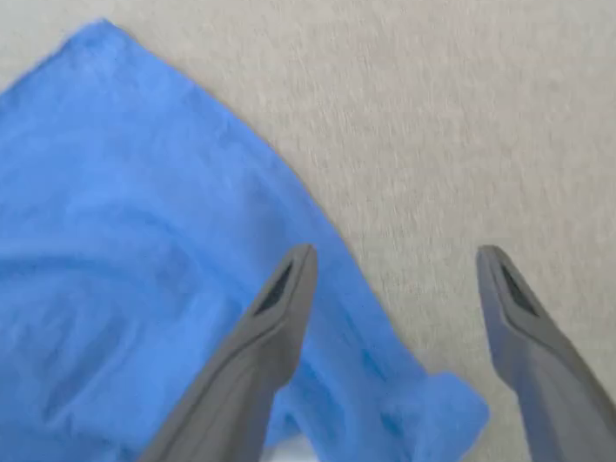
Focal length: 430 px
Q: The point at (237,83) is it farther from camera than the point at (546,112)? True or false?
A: True
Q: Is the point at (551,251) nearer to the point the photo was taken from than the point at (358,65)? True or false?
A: True
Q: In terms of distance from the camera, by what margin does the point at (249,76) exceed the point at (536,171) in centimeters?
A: Roughly 6.4 cm.
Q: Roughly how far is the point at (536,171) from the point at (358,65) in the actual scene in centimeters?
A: It comes to 12.7 cm.
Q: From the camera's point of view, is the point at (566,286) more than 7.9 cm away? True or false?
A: True
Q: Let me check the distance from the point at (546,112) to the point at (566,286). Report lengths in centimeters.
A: 10.3 cm or so.
